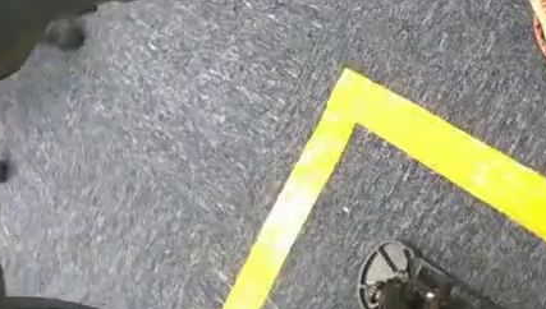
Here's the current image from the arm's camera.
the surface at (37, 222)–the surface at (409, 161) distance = 85.6 centimetres
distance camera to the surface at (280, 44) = 85.6 centimetres
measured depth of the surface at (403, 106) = 69.2 centimetres
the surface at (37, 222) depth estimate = 123.3 centimetres
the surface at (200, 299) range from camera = 89.3 centimetres
